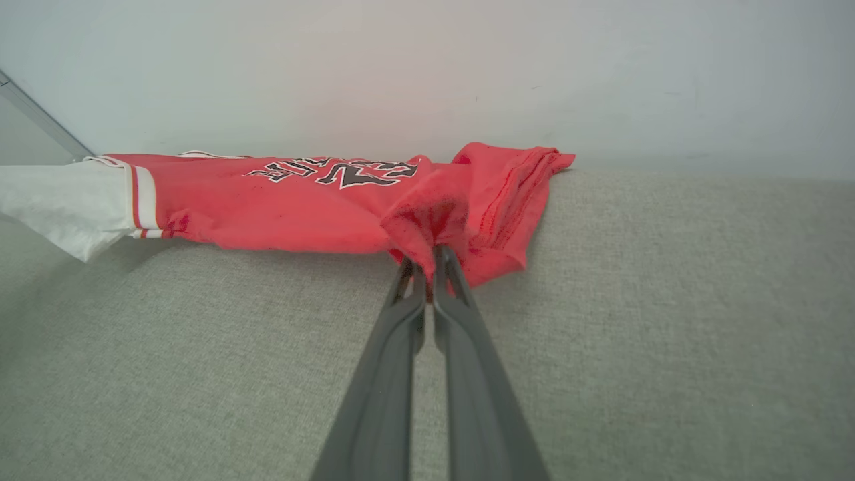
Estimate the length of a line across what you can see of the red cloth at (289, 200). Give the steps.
Actual span ≈ 29.9 cm
Opposite edges: (129, 189), (539, 219)
Apparent span = √((539 − 129)² + (219 − 189)²) = 411 px
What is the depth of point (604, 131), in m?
0.391
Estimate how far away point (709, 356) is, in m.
0.144
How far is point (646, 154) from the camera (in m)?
0.397
